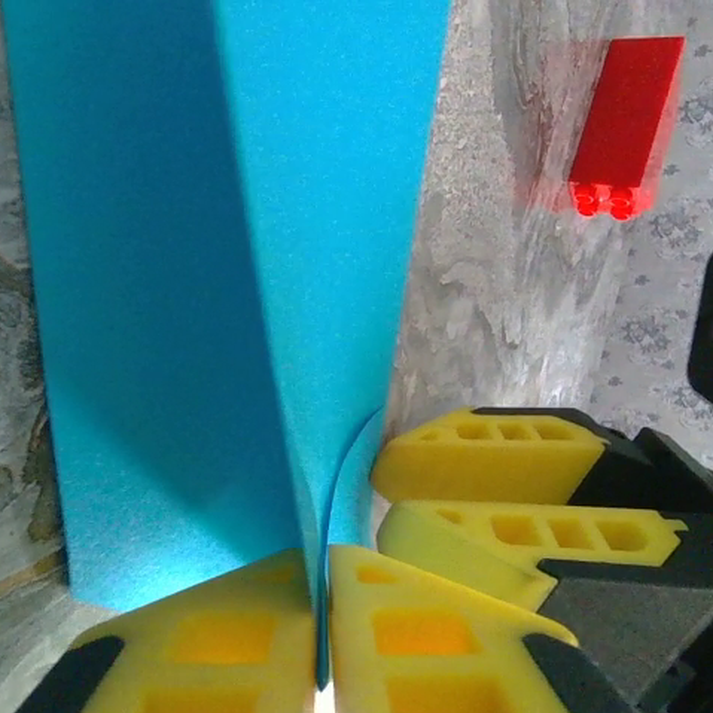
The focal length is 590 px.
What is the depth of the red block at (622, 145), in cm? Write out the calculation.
Actual span ≈ 8.3 cm
Edge pixels: (605, 211), (652, 38)
Span in pixels = √((652 − 605)² + (211 − 38)²) = 179 px
Depth = focal length × actual span ÷ span in pixels = 590 × 8.3 ÷ 179 = 27.4 cm
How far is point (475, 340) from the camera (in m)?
0.221
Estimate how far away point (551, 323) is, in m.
0.335
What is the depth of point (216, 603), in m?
0.071
